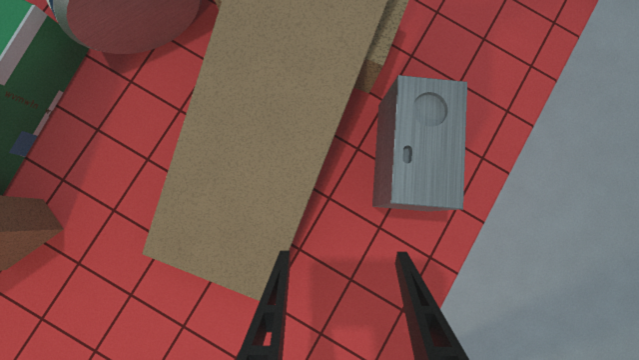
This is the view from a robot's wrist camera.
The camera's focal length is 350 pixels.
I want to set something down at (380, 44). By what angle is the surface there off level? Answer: 0 degrees
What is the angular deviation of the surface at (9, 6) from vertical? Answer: 90 degrees
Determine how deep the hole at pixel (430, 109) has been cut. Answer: 4 mm
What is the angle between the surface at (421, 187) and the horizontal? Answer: 0 degrees
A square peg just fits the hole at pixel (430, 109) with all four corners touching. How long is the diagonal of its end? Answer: 21 mm
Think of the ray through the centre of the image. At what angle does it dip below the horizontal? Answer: 83 degrees
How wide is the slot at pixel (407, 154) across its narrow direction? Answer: 5 mm
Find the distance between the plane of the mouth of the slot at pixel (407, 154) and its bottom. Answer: 6 mm
